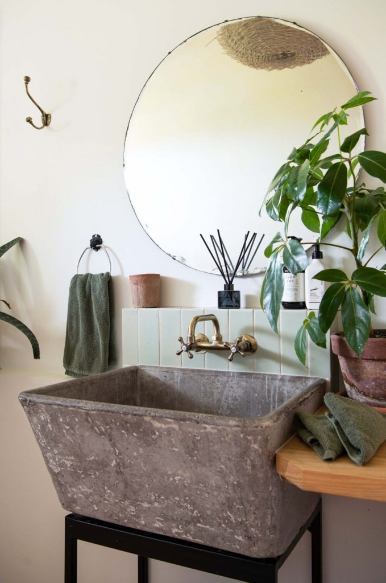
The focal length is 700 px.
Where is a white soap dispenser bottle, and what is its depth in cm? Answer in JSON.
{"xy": [314, 284], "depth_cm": 169.9}
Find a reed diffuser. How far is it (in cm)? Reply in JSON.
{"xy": [231, 268], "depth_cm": 189.1}
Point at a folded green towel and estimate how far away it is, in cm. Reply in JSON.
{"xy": [88, 325], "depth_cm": 206.0}
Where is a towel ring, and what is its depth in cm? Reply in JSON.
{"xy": [96, 247], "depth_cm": 212.0}
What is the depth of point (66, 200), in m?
2.185
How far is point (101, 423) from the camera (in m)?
1.422
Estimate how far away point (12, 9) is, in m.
2.320
